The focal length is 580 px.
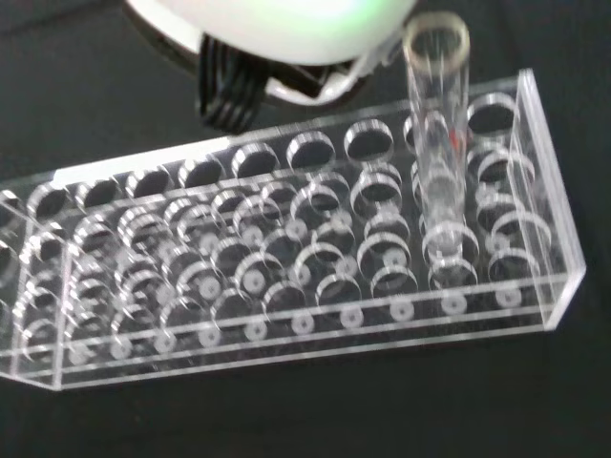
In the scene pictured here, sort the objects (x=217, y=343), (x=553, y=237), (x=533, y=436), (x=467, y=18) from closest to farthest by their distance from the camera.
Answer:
(x=553, y=237)
(x=533, y=436)
(x=217, y=343)
(x=467, y=18)

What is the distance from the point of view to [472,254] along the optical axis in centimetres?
27.4

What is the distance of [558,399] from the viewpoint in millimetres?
247

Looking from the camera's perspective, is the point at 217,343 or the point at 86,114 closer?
the point at 217,343

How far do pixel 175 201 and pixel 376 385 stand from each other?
0.148 meters

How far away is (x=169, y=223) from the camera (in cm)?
31.9

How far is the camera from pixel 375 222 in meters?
0.291

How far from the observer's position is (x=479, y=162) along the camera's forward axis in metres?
0.292

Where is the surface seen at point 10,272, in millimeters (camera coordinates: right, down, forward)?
(-168, 24, 332)

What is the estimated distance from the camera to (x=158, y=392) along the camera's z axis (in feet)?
0.938

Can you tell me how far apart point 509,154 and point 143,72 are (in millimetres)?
228

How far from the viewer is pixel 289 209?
0.305 metres

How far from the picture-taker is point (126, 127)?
356 mm

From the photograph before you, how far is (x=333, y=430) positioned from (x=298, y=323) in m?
0.051

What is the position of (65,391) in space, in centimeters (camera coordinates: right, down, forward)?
(-12.2, 8.2, 29.7)

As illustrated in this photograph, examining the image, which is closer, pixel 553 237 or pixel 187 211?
pixel 553 237

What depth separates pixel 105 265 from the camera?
0.319 meters

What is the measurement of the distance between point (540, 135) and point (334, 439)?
15.4 cm

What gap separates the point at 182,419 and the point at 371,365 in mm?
93

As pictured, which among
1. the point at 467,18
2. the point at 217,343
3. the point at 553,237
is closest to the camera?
the point at 553,237

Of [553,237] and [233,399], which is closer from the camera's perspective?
[553,237]

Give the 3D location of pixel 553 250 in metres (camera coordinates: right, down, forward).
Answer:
(0.089, 0.008, 0.214)

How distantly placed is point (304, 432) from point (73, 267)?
157mm
